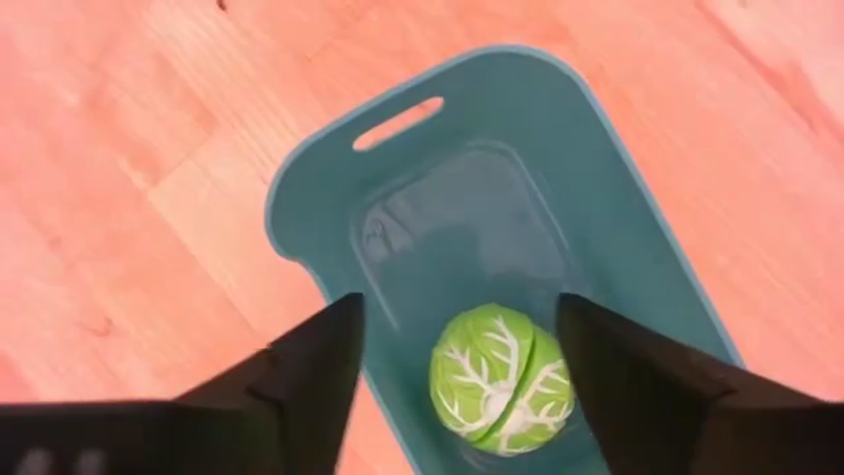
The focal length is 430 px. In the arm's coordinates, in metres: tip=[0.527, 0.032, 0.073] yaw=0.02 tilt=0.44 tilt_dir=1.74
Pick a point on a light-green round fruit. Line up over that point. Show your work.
Light-green round fruit: at (501, 384)
Spot straight below the gripper: (463, 306)
Error right in the picture: about 0.012 m
Error up in the picture: about -0.024 m
Picture right, in the arm's axes = (cos(yaw), sin(yaw)) = (cos(0.02), sin(0.02)) = (1.000, 0.020)
Picture up, in the arm's axes = (-sin(yaw), cos(yaw)) = (-0.020, 1.000)
Move = error right * picture right + error up * picture up = 0.012 * (1.000, 0.020) + (-0.024) * (-0.020, 1.000) = (0.012, -0.024) m
Target = tip + move = (0.527, 0.032) + (0.012, -0.024) = (0.539, 0.008) m
Length of the move = sqrt(0.012^2 + (-0.024)^2) = 0.027 m
Lined up before the move (within 0.02 m)? 0.027 >= 0.02, so no
